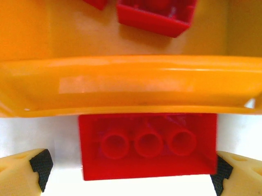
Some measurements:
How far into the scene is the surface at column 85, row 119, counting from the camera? It's roughly 7.7 centimeters from the lens.
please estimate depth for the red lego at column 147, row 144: 8.0 centimeters from the camera.
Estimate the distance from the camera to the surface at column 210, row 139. I'd estimate 8.0 centimeters.
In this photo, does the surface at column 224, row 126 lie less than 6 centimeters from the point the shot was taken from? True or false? False.
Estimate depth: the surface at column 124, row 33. That's 9.1 centimeters.
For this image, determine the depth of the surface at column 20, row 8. 7.0 centimeters or so.
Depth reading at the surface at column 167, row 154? Depth: 8.6 centimeters.
